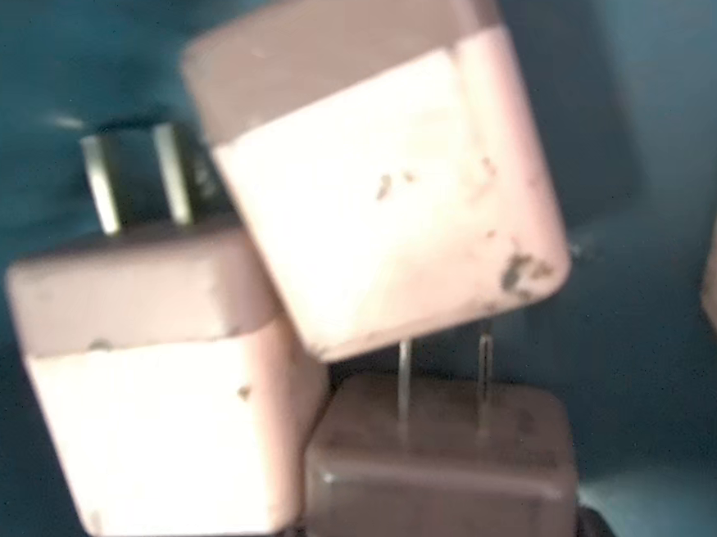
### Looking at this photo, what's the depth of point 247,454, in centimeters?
7.9 cm.

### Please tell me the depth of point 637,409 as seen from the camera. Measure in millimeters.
99 mm.

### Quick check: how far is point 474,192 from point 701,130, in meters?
0.043 m.

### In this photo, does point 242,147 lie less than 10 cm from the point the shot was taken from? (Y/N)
Y.

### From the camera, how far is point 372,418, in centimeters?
8.7 cm.

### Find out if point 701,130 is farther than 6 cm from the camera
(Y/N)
Y.

